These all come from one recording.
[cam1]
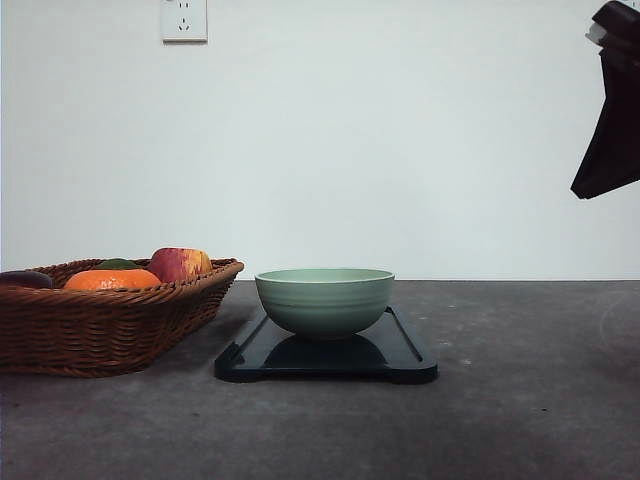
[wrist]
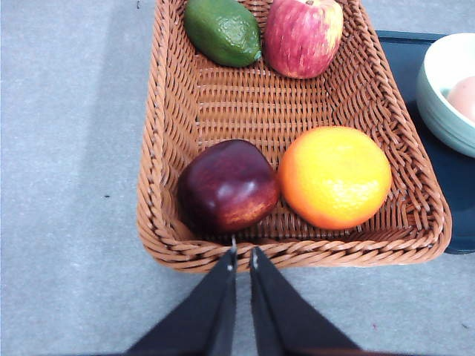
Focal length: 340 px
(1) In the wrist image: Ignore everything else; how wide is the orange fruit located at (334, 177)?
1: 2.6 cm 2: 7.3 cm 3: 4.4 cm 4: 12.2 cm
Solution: 2
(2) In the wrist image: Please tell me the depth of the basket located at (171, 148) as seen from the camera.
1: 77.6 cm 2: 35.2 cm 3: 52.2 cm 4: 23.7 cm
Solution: 4
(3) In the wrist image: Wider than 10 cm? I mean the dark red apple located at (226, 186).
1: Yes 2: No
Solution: 2
